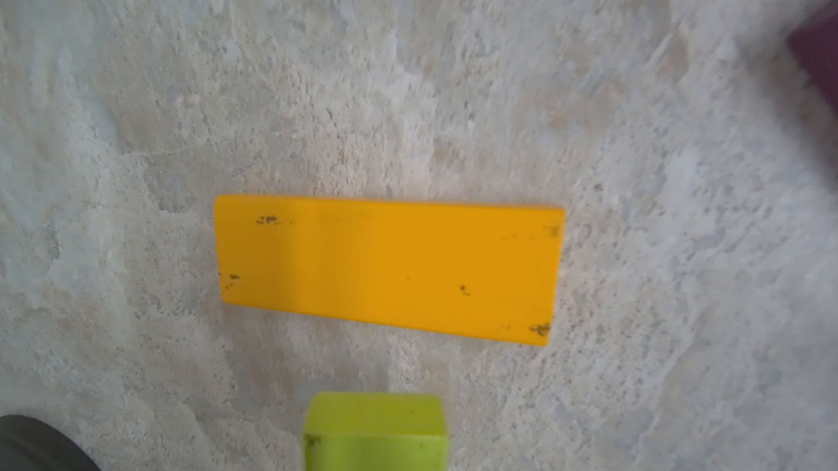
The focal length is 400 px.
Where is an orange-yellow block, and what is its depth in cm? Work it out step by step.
Location: (424, 266)
Edge pixels: (216, 234), (557, 277)
Span in pixels = sqrt((557 - 216)^2 + (277 - 234)^2) = 344 px
True span: about 8.9 cm
Distance from the camera = focal length * true span / span in pixels = 400 * 8.9 / 344 = 10.3 cm
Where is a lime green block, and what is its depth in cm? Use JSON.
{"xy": [377, 441], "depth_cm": 7.5}
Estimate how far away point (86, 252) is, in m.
0.148
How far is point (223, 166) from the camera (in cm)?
12.2
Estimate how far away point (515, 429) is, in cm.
11.4
